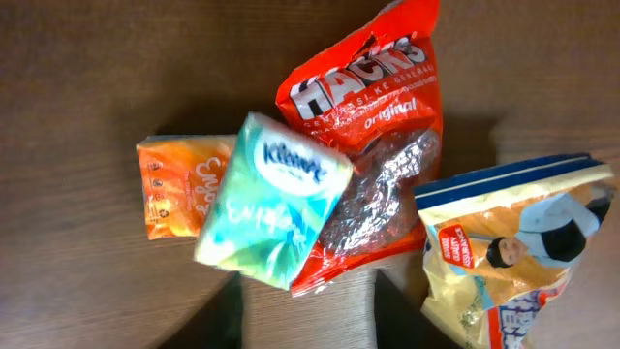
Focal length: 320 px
Q: Using depth, how far is the orange snack packet at pixel 184,161 from the yellow snack packet at pixel 513,214? (in millimetres)
A: around 185 mm
Q: Depth reading at the red snack bag at pixel 358,97? (in millimetres)
A: around 161 mm
Q: 110 mm wide hole, the teal tissue pack pass or not
A: yes
Q: The teal tissue pack or the yellow snack packet at pixel 513,214: which one is farther away from the camera?
A: the yellow snack packet
